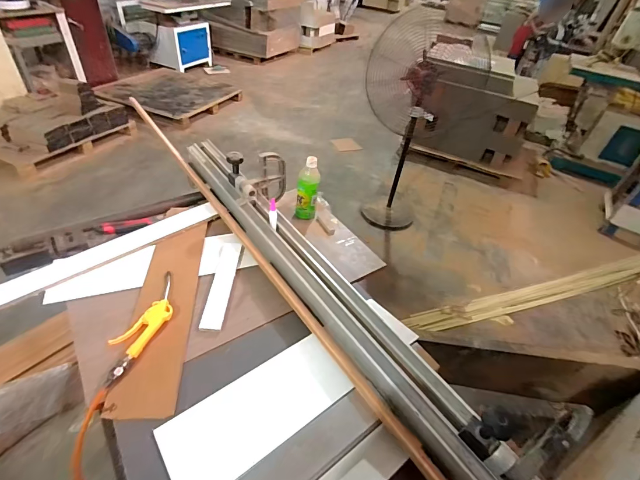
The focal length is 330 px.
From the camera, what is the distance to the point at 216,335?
739mm

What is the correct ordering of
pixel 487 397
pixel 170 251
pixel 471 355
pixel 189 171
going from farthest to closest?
pixel 487 397, pixel 471 355, pixel 189 171, pixel 170 251

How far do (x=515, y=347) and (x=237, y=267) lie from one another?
3.785ft

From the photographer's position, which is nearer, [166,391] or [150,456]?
[150,456]

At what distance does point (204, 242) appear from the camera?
3.092 feet

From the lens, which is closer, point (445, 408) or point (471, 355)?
point (445, 408)

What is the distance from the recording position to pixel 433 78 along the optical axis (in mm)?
1821

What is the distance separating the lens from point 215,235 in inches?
38.61

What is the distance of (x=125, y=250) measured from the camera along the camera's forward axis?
889mm

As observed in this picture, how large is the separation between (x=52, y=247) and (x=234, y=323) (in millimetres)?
521

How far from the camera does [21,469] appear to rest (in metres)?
1.094

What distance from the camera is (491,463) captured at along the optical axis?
51.7 cm

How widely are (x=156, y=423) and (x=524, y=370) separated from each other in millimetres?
1404

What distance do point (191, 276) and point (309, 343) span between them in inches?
13.76

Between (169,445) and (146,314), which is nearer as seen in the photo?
(169,445)

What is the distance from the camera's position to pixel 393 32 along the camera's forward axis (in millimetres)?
1675

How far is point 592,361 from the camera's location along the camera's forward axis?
1353 millimetres

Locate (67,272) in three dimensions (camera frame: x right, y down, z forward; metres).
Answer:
(-0.611, 0.080, 0.809)

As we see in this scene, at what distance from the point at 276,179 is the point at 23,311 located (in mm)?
1517

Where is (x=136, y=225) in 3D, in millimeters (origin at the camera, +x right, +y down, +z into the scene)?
(-526, -43, 959)

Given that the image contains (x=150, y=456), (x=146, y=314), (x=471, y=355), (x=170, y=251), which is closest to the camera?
(x=150, y=456)

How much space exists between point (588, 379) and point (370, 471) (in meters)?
1.327

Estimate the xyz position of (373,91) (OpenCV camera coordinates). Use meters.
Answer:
(0.298, -0.820, 1.850)
